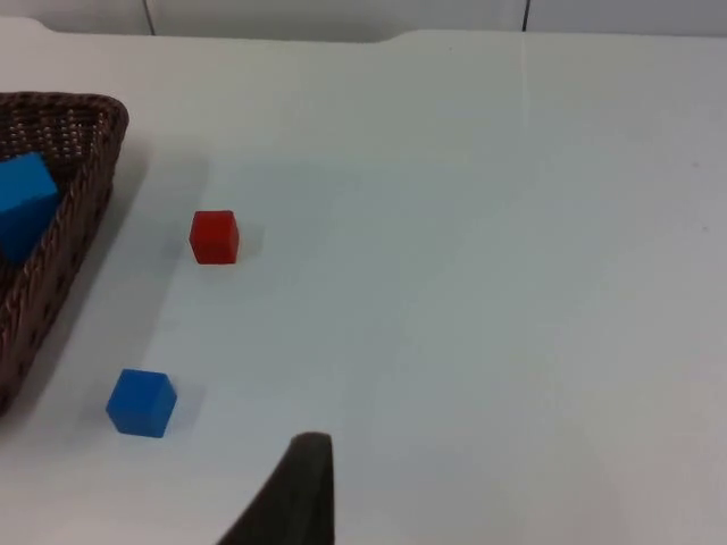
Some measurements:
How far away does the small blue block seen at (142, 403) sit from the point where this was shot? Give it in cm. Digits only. 41.4
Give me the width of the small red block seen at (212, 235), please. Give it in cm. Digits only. 3.6
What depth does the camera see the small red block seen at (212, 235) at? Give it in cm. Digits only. 50.3
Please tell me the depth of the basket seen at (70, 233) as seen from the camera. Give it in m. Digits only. 0.463
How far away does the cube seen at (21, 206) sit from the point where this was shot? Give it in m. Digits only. 0.475
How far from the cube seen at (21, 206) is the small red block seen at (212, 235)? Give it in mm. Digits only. 128
